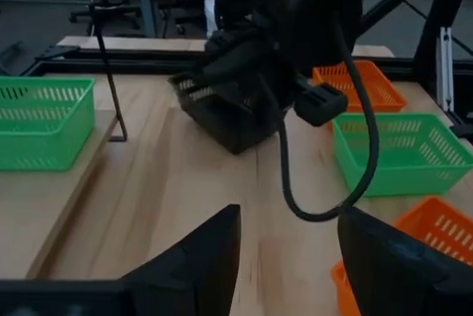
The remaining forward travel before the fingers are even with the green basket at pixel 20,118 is 292 millimeters.
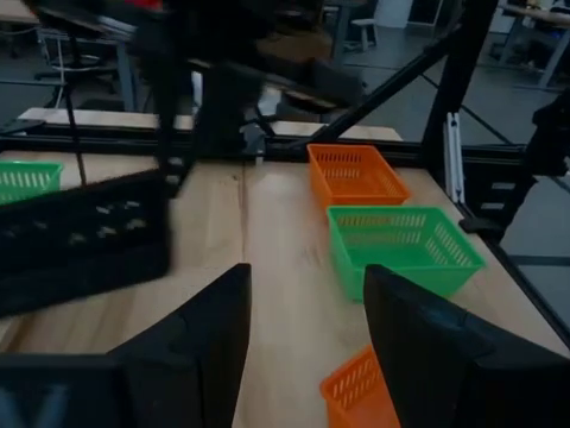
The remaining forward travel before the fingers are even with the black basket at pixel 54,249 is 52 millimeters.
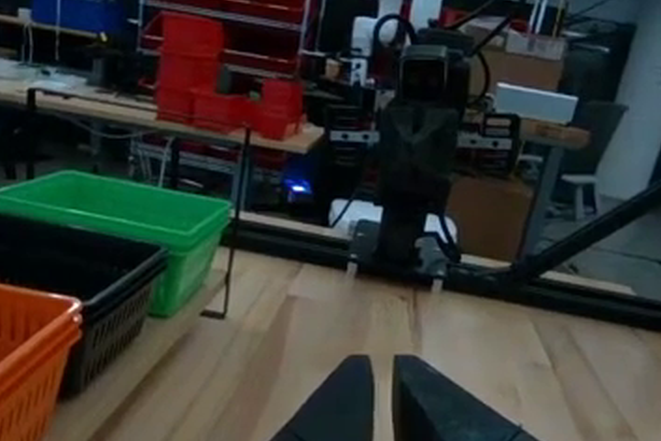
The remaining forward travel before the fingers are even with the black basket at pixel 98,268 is 297 millimeters.
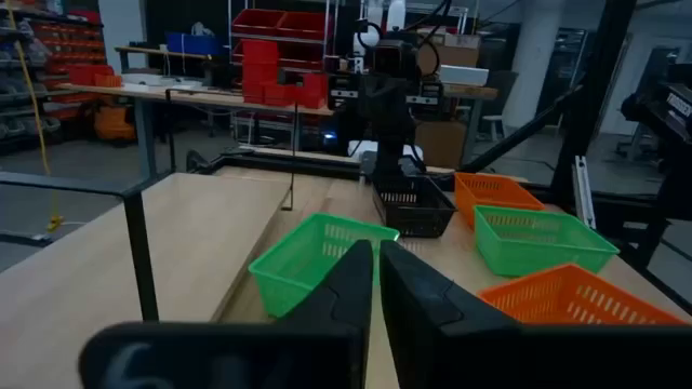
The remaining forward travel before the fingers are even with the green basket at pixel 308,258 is 285 millimeters.
